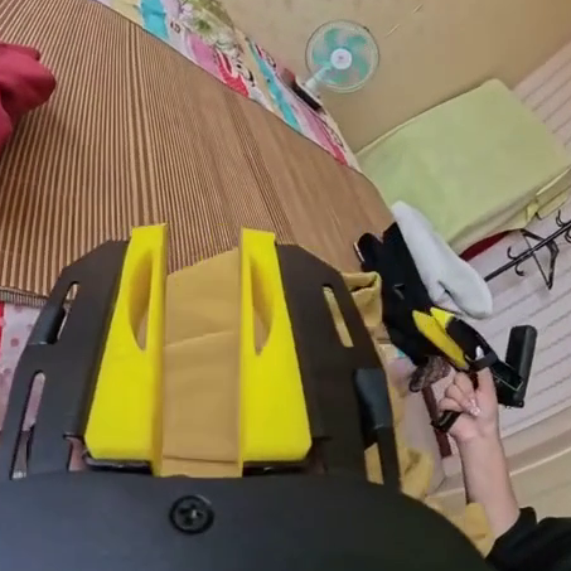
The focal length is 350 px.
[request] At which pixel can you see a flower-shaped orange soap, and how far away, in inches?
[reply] This photo doesn't show any flower-shaped orange soap.
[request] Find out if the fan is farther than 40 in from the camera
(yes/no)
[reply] Yes
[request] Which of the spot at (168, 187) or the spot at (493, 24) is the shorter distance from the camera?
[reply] The spot at (168, 187)
